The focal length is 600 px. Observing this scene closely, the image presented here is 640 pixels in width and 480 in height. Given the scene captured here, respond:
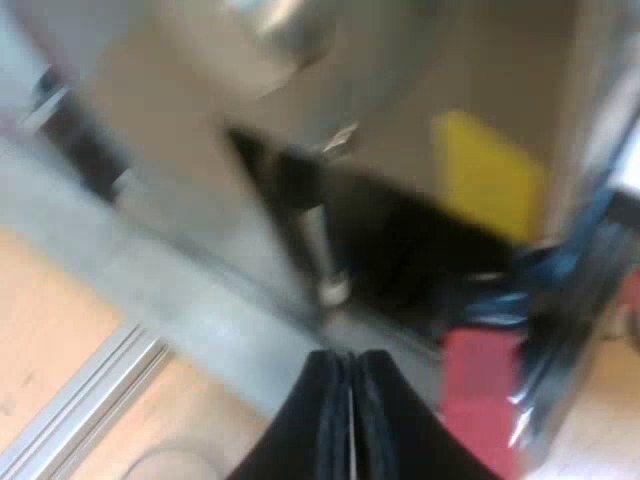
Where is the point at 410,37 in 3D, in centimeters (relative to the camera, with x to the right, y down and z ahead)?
(1.8, -4.8, 13.4)

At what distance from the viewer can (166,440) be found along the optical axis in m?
0.382

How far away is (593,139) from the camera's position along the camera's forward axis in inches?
5.65

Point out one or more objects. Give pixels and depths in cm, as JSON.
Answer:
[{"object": "pale wooden table", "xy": [60, 330], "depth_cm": 43.1}, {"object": "thin metal tube", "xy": [322, 250], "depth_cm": 29.1}, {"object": "espresso machine", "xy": [200, 150], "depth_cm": 25.9}, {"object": "silver aluminium rail", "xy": [85, 415], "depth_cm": 36.9}]

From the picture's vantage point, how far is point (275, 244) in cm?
29.3

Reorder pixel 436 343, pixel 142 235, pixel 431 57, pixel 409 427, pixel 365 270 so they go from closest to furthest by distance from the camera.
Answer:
1. pixel 409 427
2. pixel 431 57
3. pixel 436 343
4. pixel 365 270
5. pixel 142 235

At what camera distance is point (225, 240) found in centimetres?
34.0

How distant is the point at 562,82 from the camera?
0.120m

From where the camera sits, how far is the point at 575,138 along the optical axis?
13.4 centimetres

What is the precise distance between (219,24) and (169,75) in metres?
0.072

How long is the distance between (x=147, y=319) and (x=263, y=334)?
2.91 inches

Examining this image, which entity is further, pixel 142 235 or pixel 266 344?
pixel 142 235

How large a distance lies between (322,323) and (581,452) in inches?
6.42

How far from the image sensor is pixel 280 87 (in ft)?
0.590

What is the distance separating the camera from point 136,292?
381 mm

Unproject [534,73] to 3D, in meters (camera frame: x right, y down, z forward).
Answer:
(0.041, -0.036, 0.122)

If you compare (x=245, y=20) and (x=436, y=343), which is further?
(x=436, y=343)

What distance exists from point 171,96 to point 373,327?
0.172 metres
